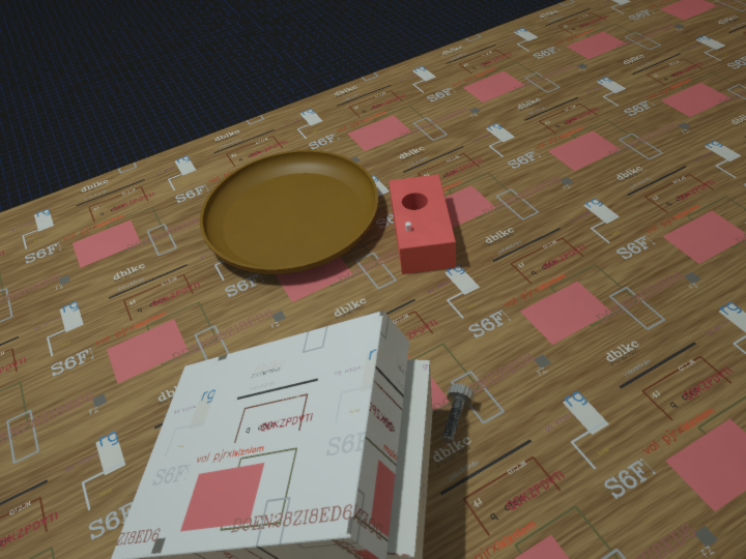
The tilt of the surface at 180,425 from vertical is 65 deg.
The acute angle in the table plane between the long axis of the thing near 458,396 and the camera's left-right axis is 70 deg.
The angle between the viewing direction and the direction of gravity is 43 deg.
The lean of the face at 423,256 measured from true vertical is 0 deg.
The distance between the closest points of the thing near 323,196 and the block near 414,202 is 1 cm.
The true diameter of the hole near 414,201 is 2 cm.
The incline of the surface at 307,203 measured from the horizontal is 0 deg.
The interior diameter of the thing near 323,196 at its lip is 16 cm.
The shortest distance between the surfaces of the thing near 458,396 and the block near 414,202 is 13 cm.
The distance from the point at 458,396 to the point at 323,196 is 26 cm.
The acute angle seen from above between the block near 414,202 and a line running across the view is 85 deg.
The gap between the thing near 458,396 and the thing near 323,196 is 16 cm.
